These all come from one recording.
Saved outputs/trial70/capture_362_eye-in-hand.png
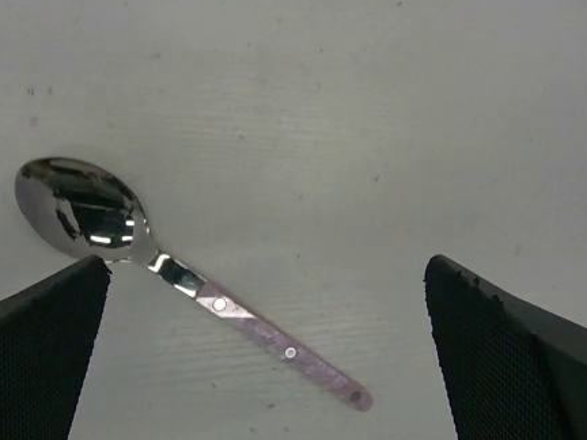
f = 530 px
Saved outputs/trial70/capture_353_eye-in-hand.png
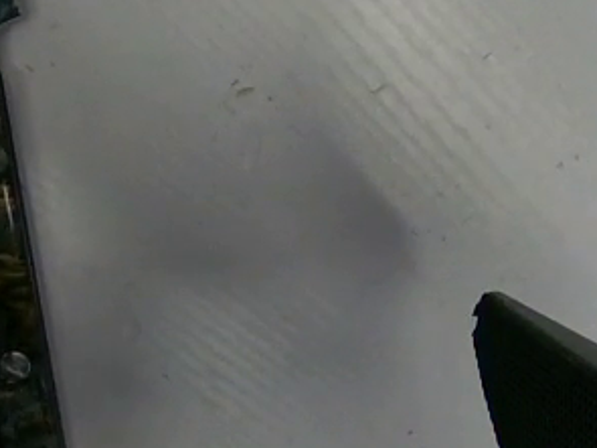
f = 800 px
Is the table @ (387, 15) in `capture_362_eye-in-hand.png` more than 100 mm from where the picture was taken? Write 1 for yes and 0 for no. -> 1
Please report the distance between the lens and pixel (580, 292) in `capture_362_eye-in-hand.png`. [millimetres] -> Close to 330 mm.
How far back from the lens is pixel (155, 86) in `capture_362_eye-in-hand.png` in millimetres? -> Estimated at 256 mm.
